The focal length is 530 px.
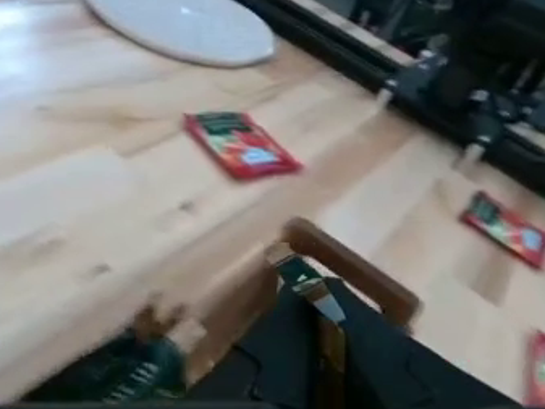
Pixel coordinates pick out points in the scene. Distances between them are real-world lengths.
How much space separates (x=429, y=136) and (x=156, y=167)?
0.31 meters

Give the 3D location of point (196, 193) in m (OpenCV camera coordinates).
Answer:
(-0.048, -0.007, 0.331)

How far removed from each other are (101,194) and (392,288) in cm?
17.2

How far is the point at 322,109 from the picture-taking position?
49.5cm

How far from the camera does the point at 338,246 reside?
232 millimetres

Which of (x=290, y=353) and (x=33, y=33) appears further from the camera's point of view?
(x=33, y=33)

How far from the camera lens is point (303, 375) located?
0.222 ft

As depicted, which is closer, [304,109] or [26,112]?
[26,112]

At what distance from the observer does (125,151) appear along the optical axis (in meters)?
0.34

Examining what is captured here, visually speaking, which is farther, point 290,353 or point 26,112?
point 26,112

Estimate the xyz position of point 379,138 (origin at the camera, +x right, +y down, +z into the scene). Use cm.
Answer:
(9.8, -6.1, 48.7)

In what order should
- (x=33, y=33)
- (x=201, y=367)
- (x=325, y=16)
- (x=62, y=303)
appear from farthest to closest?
(x=325, y=16)
(x=33, y=33)
(x=62, y=303)
(x=201, y=367)

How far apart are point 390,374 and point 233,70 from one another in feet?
1.48

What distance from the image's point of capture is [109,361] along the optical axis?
147 mm

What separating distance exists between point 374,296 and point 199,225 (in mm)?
122

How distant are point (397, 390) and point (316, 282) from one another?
4.3 centimetres

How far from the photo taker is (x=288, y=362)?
0.229 ft

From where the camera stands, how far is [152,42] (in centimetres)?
46.2

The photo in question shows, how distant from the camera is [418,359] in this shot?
0.07m

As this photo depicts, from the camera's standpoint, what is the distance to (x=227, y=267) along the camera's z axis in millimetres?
290

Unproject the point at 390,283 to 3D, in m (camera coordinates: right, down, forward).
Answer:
(0.051, 0.034, 0.225)

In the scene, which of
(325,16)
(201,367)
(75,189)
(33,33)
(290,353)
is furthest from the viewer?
(325,16)

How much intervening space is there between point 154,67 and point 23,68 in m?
0.11
